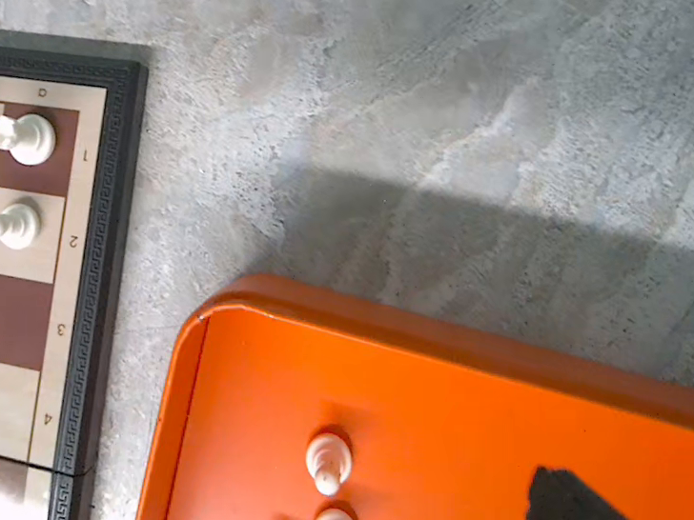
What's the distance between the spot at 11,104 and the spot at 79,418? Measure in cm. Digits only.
11.4

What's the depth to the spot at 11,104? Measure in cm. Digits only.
22.6

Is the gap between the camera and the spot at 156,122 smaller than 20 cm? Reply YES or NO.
NO

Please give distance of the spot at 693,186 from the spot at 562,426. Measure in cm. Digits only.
8.7

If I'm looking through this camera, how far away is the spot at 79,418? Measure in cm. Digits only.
23.3

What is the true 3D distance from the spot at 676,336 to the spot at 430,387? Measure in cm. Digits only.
8.1

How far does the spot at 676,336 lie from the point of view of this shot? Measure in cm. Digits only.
24.9

